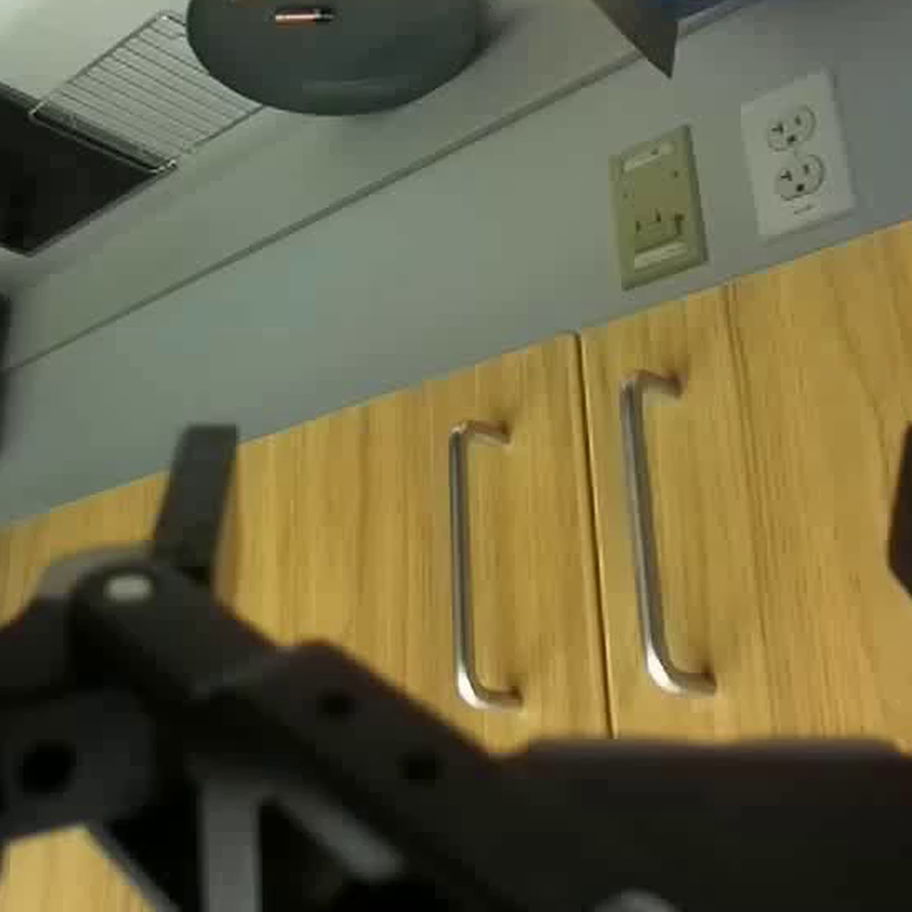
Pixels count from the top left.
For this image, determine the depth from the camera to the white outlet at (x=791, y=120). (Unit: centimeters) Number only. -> 85.6
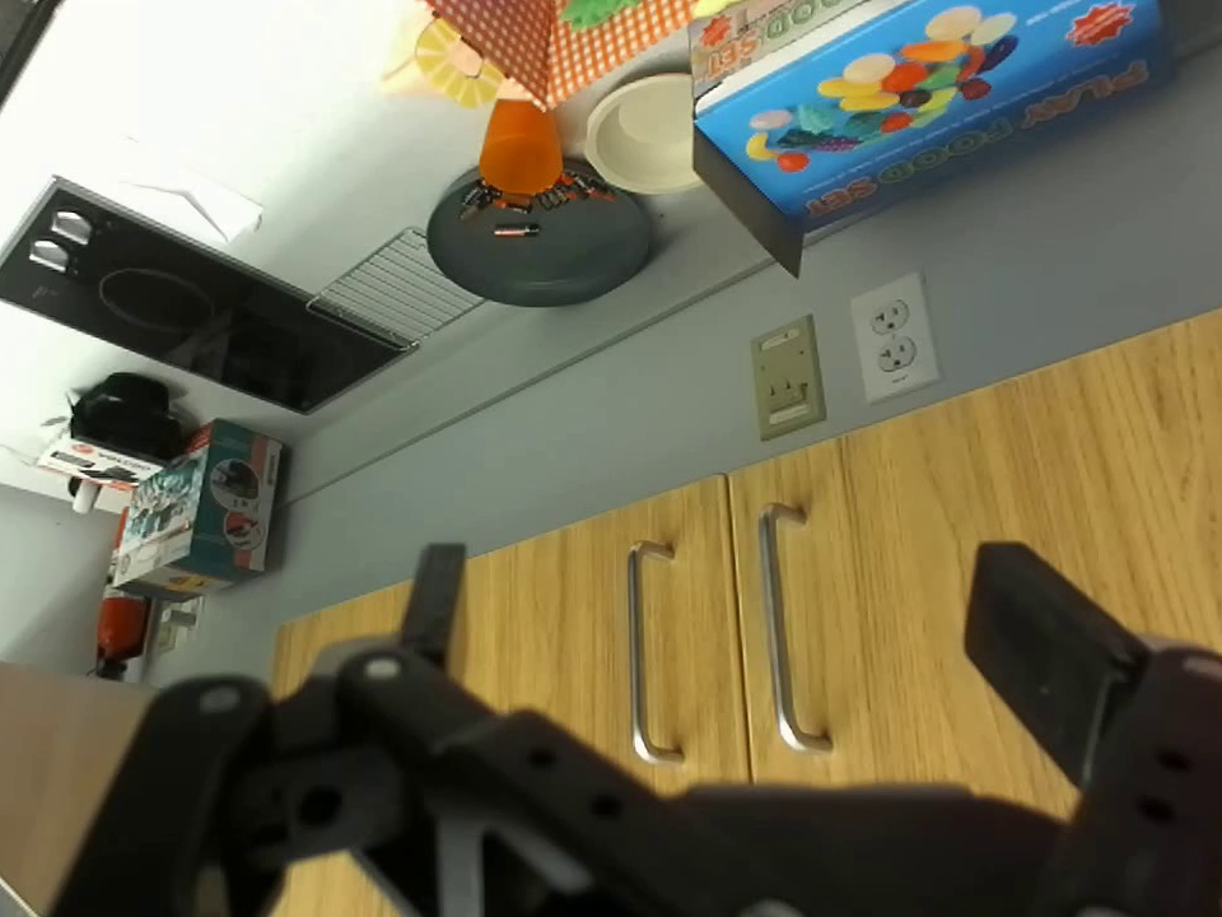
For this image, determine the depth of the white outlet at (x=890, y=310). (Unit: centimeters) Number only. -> 85.6
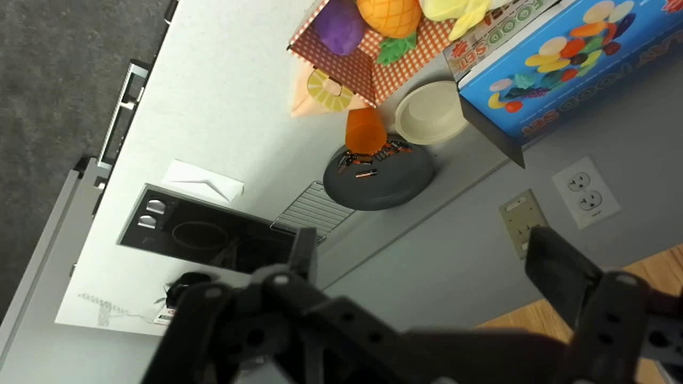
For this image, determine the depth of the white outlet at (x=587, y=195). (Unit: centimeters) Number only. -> 64.3
